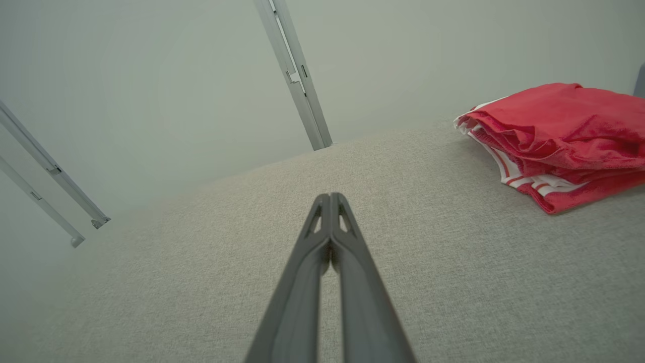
The estimated depth of pixel (58, 13) from the camera is 0.658 meters.
The estimated depth of pixel (84, 312) from the camera is 0.323 meters.
The actual distance between pixel (583, 344) and pixel (237, 63) is close to 0.834 meters.
The extra depth of pixel (580, 119) over pixel (583, 344) is 0.069 meters.
Relative to the camera, pixel (237, 63) sits at a depth of 0.719 meters.
Seen from the camera, pixel (219, 141) lies at a depth of 0.855 meters.
In this image, the depth of pixel (545, 117) is roughly 0.241 meters.
